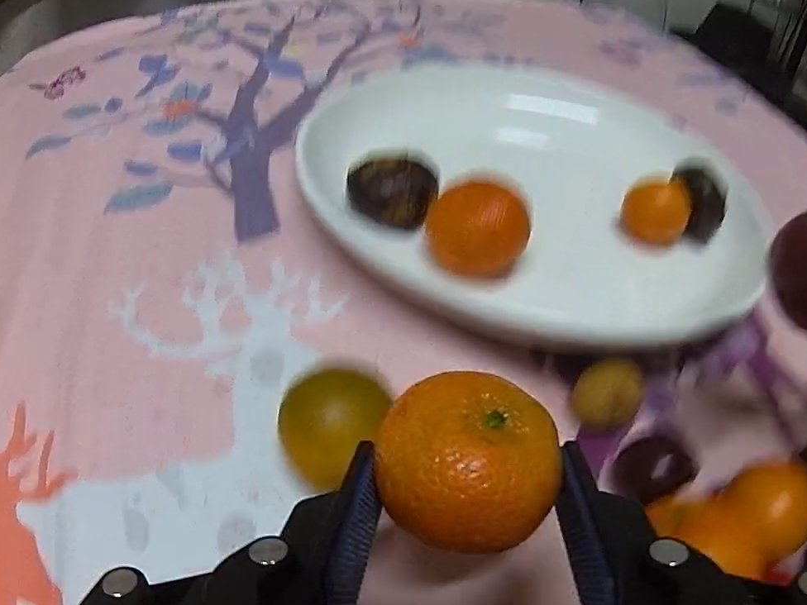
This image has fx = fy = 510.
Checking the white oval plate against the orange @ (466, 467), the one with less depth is the orange.
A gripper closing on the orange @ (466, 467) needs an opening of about forty millimetres.
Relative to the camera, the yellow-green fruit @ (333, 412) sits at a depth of one hundred thirty-eight millimetres.
